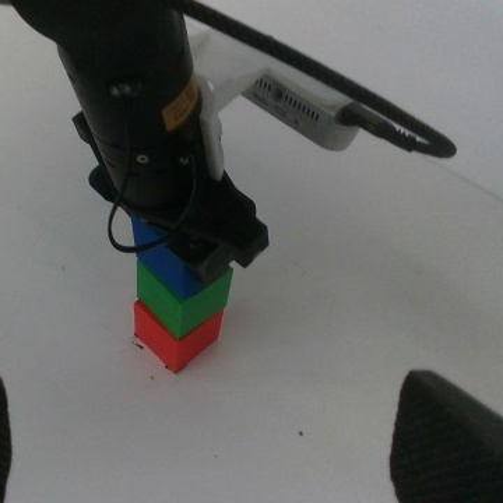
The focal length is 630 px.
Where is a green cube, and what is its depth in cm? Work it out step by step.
Location: (182, 315)
Edge pixels: (138, 298), (225, 305)
Apparent span = √((225 - 138)² + (305 - 298)²) = 87 px
Real span ≈ 6.5 cm
Depth = focal length · real span / apparent span = 630 · 6.5 / 87 = 47.1 cm
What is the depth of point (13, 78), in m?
0.702
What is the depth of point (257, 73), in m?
0.306
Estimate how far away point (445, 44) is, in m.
0.578
